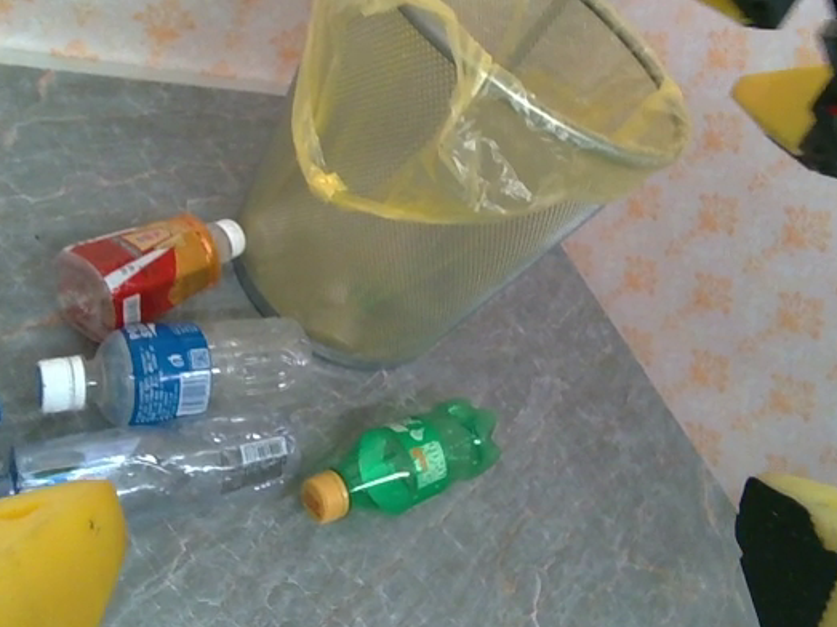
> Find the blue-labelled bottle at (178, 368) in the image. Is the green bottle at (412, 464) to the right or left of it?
Right.
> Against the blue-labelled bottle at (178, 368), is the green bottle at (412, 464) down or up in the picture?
Down.
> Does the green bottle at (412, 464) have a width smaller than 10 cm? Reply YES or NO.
YES.
